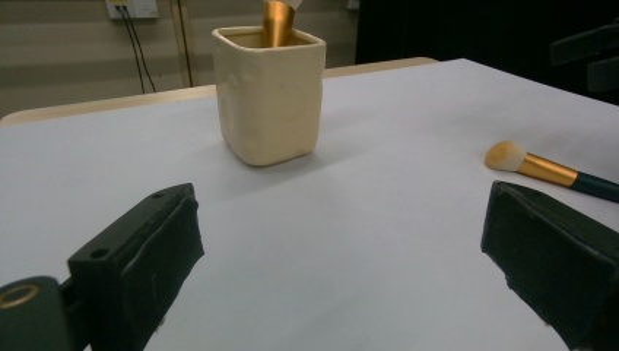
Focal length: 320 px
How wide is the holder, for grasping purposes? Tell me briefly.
Roughly 9.4 centimeters.
